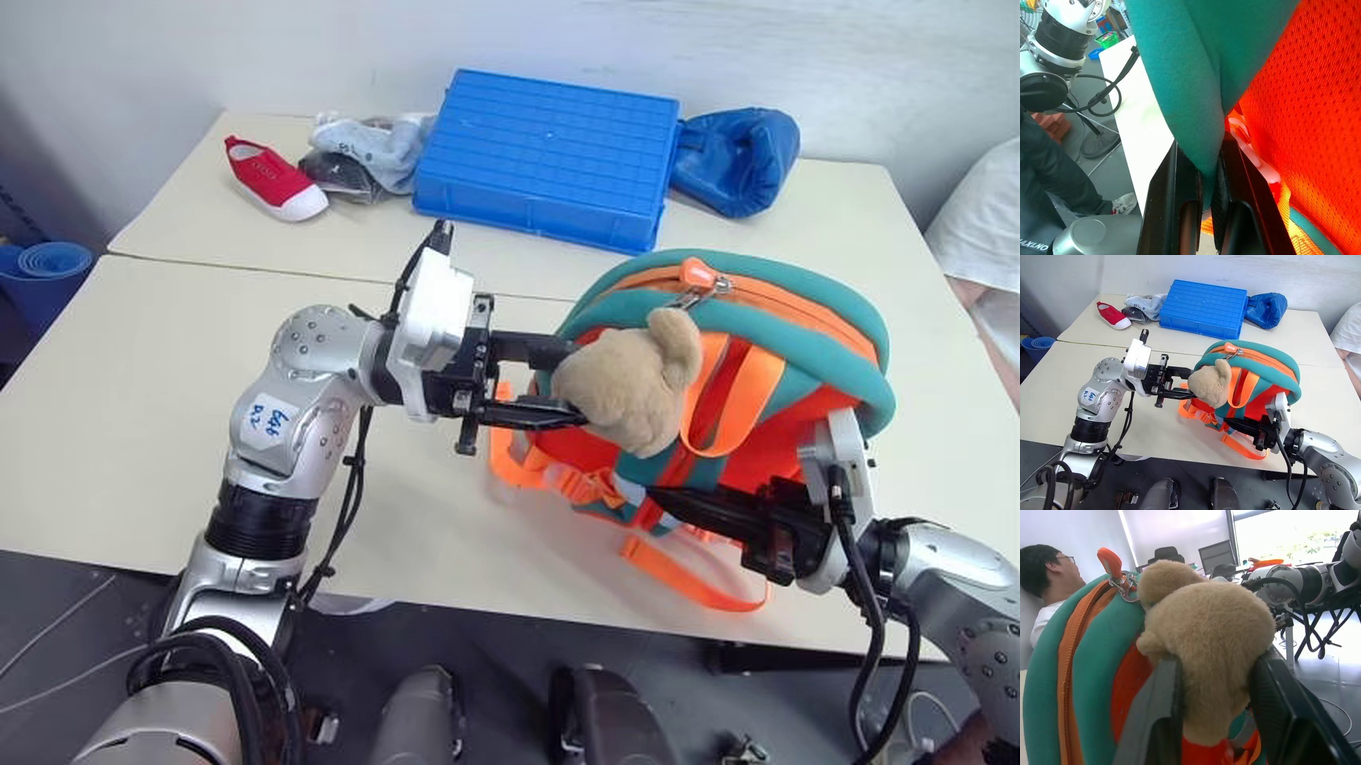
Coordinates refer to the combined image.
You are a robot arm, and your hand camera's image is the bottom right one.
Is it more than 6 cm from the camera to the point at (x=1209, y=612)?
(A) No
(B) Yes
B
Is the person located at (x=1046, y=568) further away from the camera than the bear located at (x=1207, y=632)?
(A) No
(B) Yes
B
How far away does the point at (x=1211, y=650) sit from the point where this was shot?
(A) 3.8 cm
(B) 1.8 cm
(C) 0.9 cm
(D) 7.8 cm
D
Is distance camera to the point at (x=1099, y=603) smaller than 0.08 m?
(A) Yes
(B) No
B
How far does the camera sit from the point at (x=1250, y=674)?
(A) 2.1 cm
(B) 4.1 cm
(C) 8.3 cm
C
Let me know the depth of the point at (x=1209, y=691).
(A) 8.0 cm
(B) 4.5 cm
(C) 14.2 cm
A
